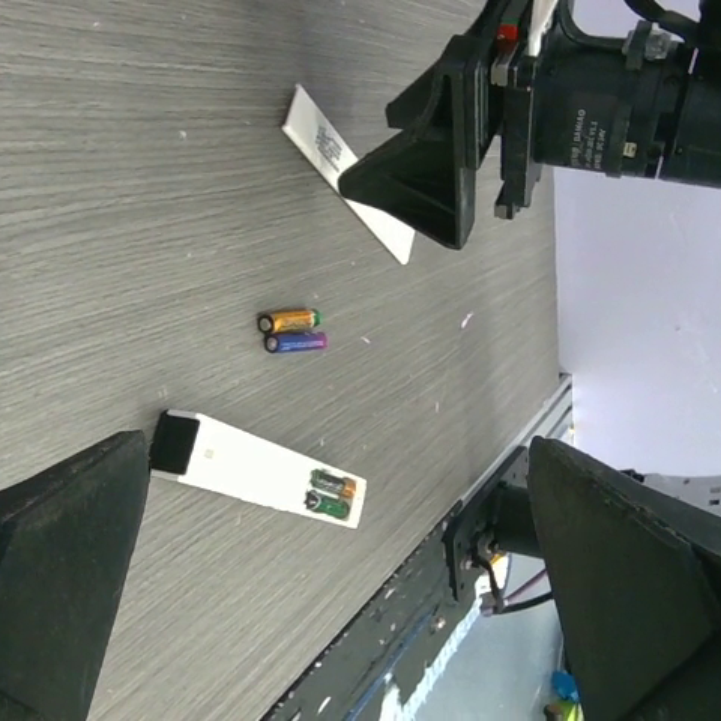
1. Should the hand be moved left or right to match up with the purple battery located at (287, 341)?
left
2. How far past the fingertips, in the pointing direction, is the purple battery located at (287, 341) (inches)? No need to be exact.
6
